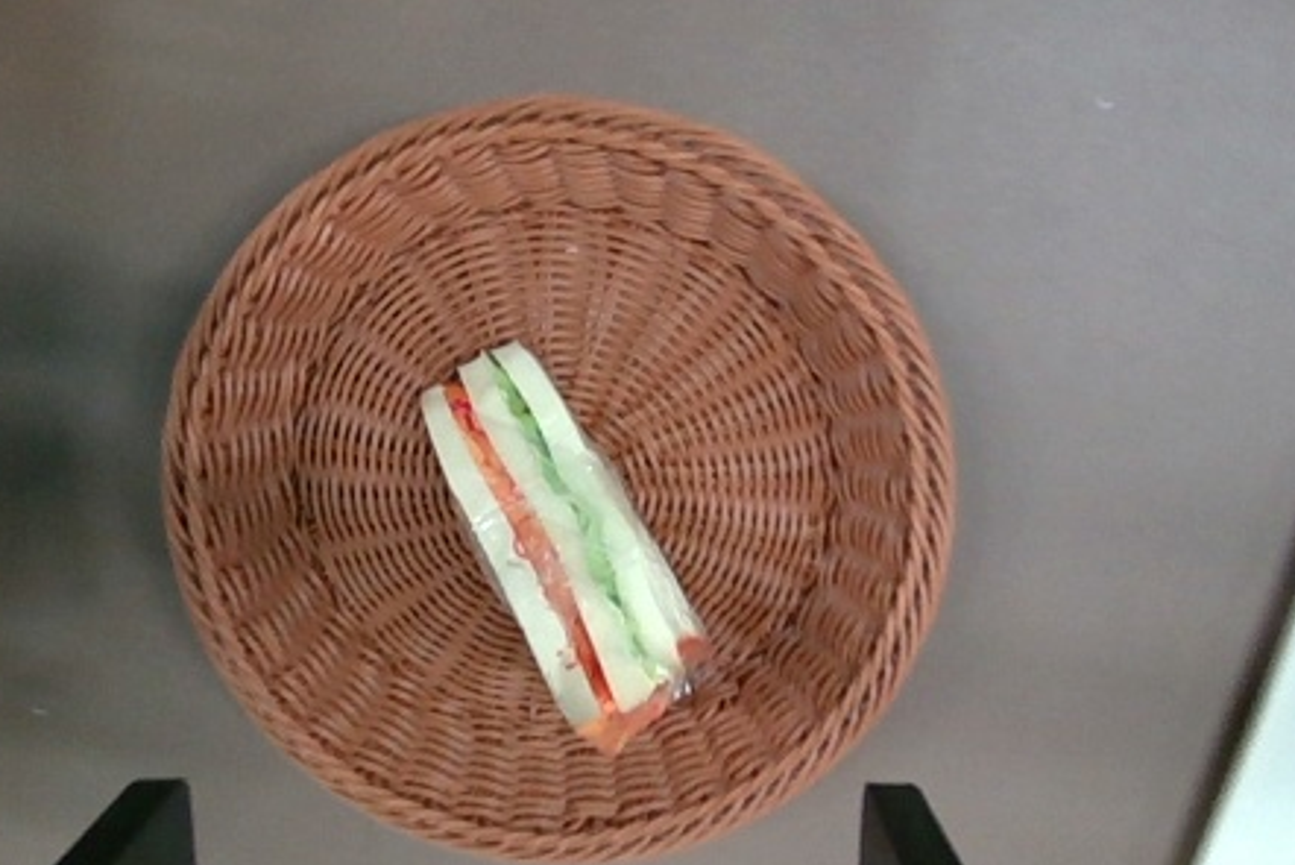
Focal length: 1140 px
1. Which of the basket at (725, 332) or the sandwich would leave more free room in a box after being packed?
a. the basket b. the sandwich
b.
2. If the camera can't move and both are equally far away, which of the basket at (725, 332) or the sandwich would need a more wide-angle setting to fill the picture?
a. the sandwich b. the basket
b.
